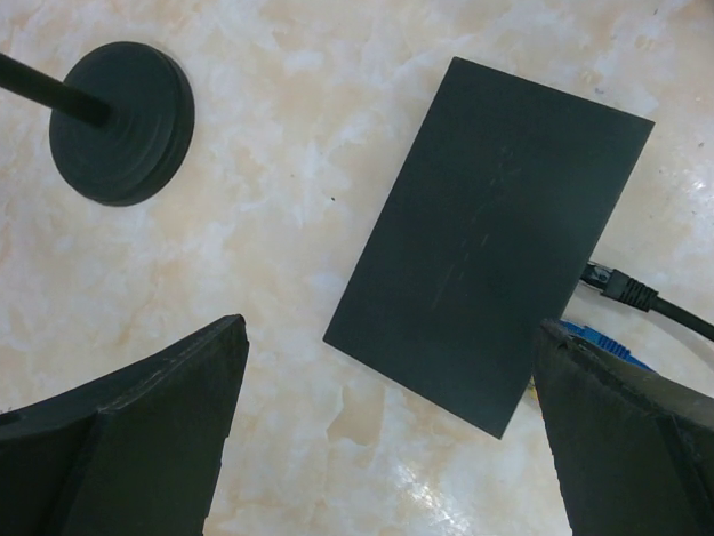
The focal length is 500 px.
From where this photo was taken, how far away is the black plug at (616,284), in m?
0.216m, roughly.
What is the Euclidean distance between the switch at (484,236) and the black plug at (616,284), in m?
It's about 0.063m.
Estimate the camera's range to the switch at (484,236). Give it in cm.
Close to 23.0cm.
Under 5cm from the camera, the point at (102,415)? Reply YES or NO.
NO
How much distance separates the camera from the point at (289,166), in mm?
The camera is 299mm from the point at (289,166).
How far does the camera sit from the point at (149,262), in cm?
Around 32.9cm.
